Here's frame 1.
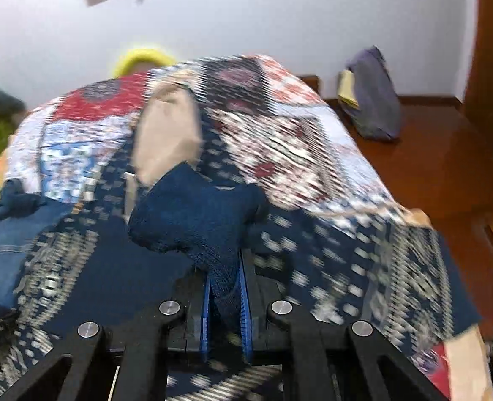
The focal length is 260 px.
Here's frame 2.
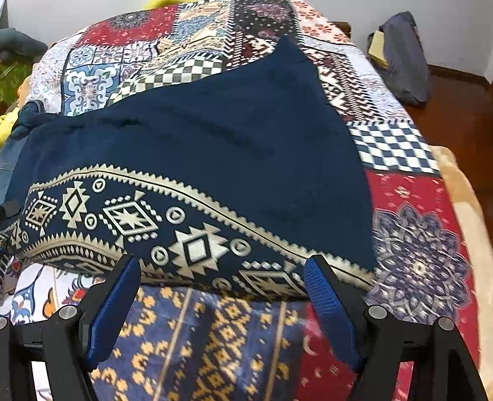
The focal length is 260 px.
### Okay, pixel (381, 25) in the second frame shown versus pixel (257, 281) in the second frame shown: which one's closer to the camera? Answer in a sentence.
Of pixel (381, 25) in the second frame shown and pixel (257, 281) in the second frame shown, the shallower in depth is pixel (257, 281) in the second frame shown.

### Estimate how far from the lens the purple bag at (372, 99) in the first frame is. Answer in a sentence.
Looking through the camera, the purple bag at (372, 99) in the first frame is about 111.0 cm away.

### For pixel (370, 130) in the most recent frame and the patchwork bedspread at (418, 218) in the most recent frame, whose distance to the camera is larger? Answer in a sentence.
Between pixel (370, 130) in the most recent frame and the patchwork bedspread at (418, 218) in the most recent frame, the greater distance from the camera belongs to pixel (370, 130) in the most recent frame.

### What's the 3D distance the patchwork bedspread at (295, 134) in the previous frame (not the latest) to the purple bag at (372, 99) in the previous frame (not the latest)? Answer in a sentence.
The patchwork bedspread at (295, 134) in the previous frame (not the latest) and the purple bag at (372, 99) in the previous frame (not the latest) are 92.3 cm apart.

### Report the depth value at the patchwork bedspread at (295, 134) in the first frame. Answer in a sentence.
The range from the camera to the patchwork bedspread at (295, 134) in the first frame is 45.5 cm.

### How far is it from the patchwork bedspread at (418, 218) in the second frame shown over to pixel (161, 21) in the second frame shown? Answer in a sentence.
The real-world distance between the patchwork bedspread at (418, 218) in the second frame shown and pixel (161, 21) in the second frame shown is approximately 63.3 cm.

